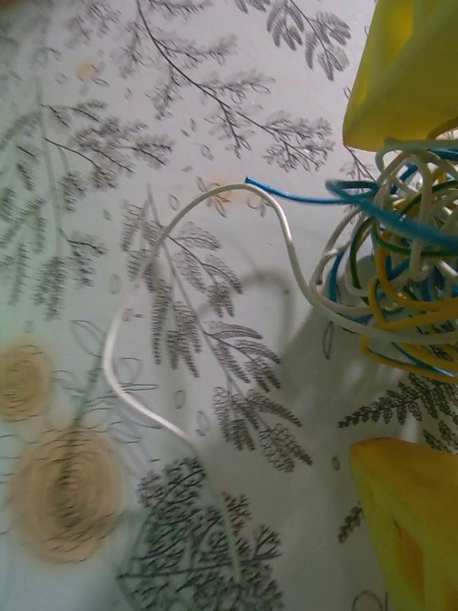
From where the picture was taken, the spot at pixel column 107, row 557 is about 11 cm away.
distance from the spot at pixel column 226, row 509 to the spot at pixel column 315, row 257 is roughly 8 cm
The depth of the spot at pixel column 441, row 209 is 9 cm.
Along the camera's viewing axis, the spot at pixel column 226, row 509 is 10 cm out.
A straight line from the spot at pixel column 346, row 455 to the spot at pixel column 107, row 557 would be 8 cm long.
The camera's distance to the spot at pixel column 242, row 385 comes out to 11 cm.
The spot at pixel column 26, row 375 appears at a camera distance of 13 cm.
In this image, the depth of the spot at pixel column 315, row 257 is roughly 12 cm.
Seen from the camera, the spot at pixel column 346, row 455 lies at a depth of 10 cm.
